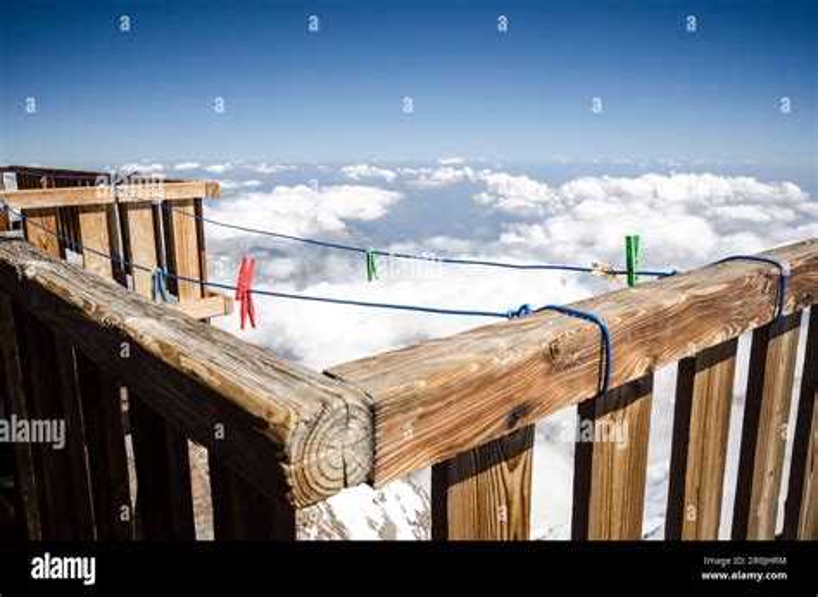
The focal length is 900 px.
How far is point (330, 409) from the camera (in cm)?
63.9
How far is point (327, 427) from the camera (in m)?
0.639
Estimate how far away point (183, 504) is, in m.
0.777
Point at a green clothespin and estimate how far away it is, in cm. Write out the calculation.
Location: (632, 259)
Endpoints: (630, 235), (632, 287)
Span in pixels = sqrt((632 - 630)**2 + (287 - 235)**2) = 52 px
Actual span ~ 6.4 cm
Distance from the camera = focal length * actual span / span in pixels = 900 * 6.4 / 52 = 110.8 cm
